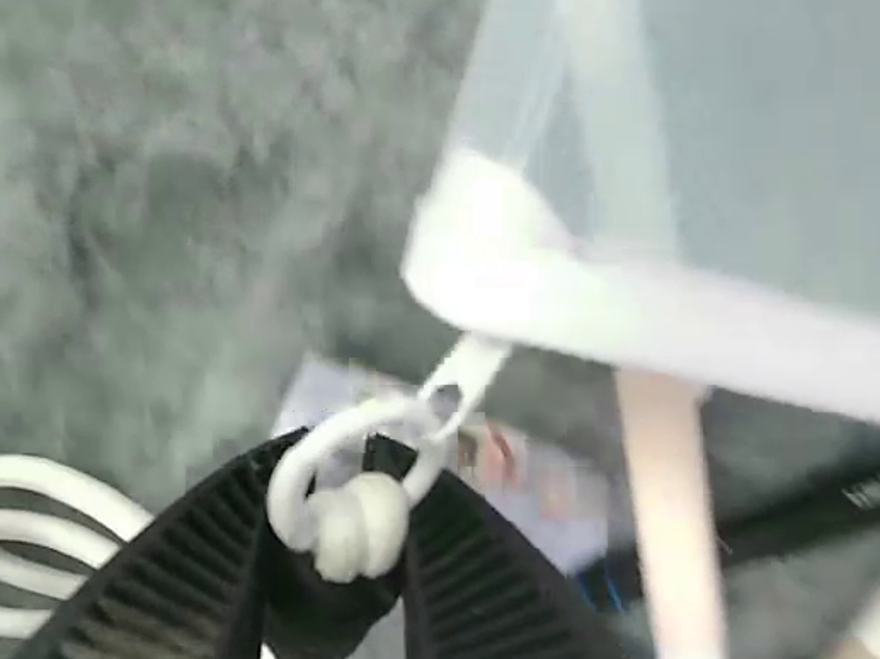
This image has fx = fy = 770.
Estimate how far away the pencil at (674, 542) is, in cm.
13.0
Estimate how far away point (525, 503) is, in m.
0.137
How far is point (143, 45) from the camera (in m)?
0.129
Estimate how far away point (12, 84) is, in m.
0.133
